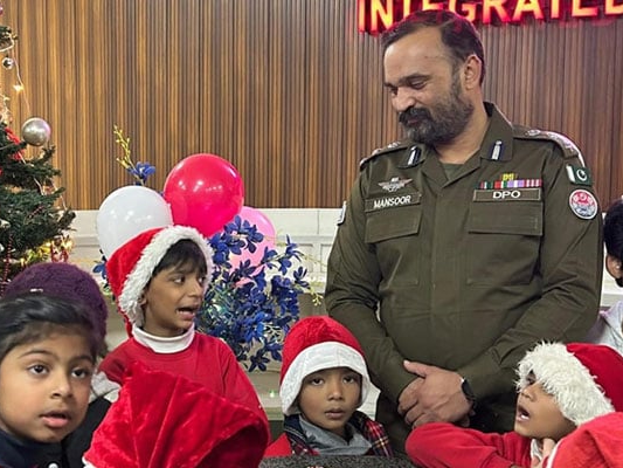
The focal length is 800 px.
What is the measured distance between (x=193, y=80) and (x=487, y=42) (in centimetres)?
205

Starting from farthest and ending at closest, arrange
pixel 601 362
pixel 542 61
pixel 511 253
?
pixel 542 61, pixel 511 253, pixel 601 362

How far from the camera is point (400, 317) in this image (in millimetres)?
1880

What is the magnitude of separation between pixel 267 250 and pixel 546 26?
285 centimetres

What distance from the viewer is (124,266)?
2051 millimetres

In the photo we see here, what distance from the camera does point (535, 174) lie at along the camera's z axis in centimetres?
185

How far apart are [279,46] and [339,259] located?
3.78 metres

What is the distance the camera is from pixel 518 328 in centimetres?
174

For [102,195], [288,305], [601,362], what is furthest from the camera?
[102,195]

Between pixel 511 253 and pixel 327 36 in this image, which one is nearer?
pixel 511 253

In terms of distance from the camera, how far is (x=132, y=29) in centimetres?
572

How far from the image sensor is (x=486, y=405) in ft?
5.97

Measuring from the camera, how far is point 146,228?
2.78m

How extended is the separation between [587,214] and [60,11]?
4905mm

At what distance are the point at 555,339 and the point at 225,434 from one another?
994 mm

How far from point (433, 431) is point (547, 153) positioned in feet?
2.36

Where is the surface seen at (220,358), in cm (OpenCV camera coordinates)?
(-23, 32, 205)

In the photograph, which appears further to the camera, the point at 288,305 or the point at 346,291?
the point at 288,305

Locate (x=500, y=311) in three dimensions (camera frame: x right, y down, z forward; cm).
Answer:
(43, 17, 179)

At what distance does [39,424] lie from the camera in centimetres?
126

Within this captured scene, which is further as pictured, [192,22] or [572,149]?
[192,22]

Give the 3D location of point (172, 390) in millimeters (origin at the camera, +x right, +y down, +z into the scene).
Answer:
(-160, 179, 921)

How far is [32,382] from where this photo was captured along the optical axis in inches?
49.9
